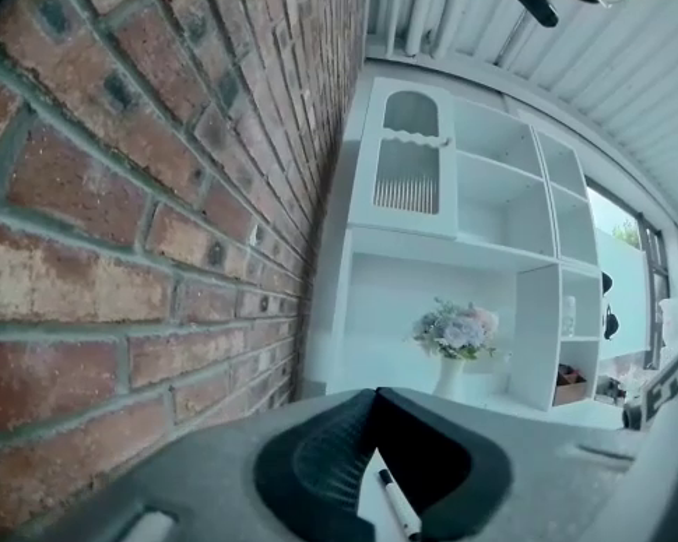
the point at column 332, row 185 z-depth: 35.6 in
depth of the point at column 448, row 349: 14.3 in
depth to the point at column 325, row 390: 29.7 in
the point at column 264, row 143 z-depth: 12.4 in
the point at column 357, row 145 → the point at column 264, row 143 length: 30.1 in
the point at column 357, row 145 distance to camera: 37.0 in
